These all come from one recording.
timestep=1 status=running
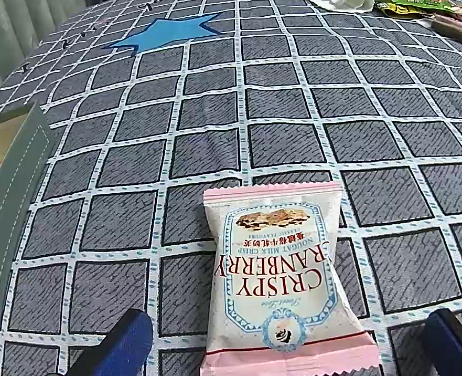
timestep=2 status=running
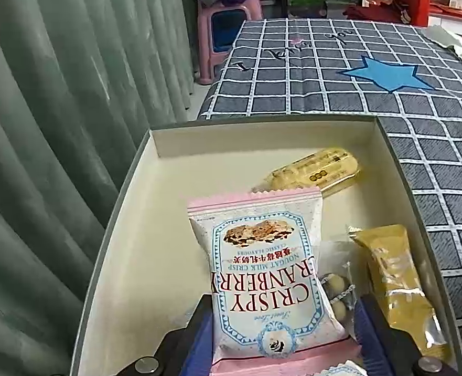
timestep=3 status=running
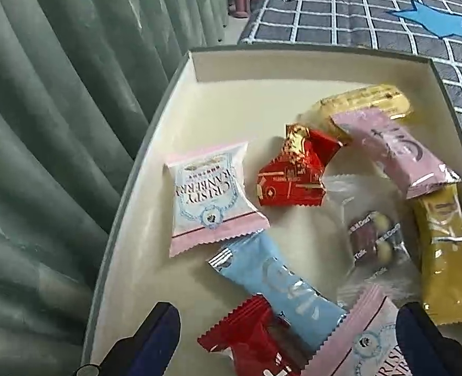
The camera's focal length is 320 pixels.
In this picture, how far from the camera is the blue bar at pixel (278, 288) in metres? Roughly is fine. 0.15 m
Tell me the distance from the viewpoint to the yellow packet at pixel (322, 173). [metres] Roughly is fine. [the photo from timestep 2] 0.24 m
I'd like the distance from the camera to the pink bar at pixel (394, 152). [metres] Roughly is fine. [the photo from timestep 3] 0.16 m
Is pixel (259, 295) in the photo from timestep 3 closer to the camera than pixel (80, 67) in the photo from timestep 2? Yes
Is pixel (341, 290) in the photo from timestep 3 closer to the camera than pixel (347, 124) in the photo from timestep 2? Yes
